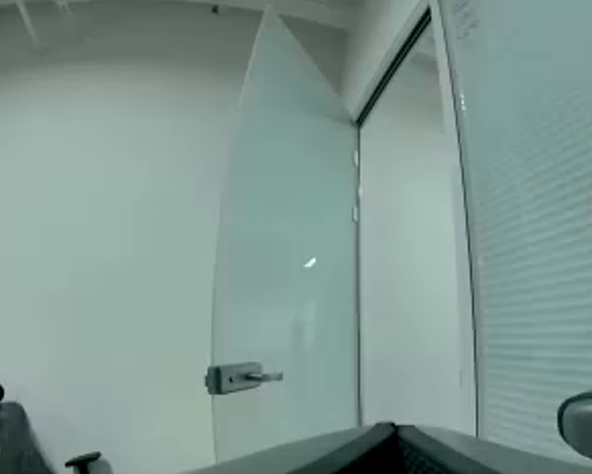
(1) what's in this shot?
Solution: An upward-tilted view of an open frosted glass door with a metal lever handle, next to plain pale walls and a glass panel with horizontal stripes.
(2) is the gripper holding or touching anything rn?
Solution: Nothing that I can see
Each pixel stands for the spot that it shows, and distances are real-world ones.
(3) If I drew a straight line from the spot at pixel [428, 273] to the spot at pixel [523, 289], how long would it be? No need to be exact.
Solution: About 45 centimetres.
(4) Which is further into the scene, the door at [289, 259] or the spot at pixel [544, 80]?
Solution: The door at [289, 259] sits farther back.
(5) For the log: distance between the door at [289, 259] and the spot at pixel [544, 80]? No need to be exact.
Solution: 90 centimetres
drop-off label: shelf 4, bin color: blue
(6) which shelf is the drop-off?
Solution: shelf 4
